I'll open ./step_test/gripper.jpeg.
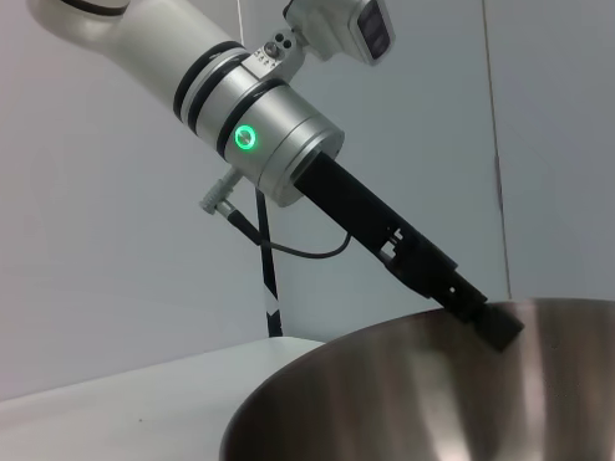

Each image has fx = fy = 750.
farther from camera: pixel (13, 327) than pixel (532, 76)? yes
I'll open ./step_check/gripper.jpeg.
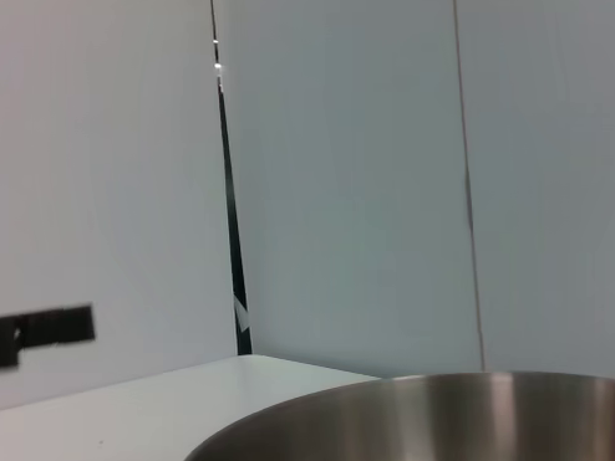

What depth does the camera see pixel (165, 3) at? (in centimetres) 95.1
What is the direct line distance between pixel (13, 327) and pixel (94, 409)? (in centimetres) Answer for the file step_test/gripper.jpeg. 15.7
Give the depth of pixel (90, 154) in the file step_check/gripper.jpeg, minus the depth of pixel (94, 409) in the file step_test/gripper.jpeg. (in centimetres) 12.5
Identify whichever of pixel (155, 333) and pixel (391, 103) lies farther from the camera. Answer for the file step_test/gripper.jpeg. pixel (155, 333)
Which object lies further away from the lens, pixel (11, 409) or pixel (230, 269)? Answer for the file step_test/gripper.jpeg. pixel (230, 269)
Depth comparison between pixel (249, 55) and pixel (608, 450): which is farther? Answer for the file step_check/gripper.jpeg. pixel (249, 55)
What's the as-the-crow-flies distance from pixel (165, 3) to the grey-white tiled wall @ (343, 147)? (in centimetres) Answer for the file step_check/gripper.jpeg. 32.1
